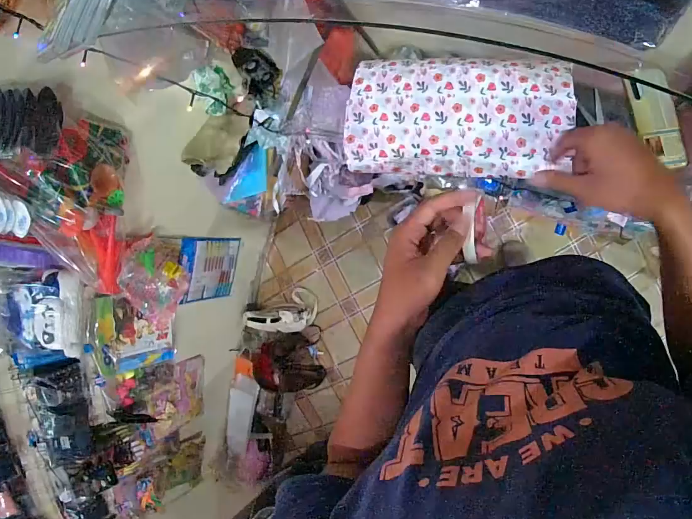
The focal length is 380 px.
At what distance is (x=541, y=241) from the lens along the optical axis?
4.465 ft

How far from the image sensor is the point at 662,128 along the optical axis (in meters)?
0.38

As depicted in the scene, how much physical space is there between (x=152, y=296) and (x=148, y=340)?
154mm

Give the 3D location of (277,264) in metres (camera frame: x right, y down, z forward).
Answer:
(-0.312, 0.025, 1.718)

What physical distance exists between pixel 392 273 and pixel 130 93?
0.81 m

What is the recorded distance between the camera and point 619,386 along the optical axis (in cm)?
21.0

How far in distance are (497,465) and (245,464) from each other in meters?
1.88

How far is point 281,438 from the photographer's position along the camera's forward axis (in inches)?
67.83

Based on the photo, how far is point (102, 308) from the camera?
97.1cm

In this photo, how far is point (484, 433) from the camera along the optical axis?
257mm

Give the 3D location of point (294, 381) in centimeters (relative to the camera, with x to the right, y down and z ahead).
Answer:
(-25.4, 54.7, 167.6)

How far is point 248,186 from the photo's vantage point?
113.7 centimetres

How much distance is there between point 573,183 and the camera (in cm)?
30.2

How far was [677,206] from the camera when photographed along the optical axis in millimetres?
237

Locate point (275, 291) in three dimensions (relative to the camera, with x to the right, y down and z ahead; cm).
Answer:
(-32.3, 14.4, 170.7)

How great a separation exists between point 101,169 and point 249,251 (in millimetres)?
969
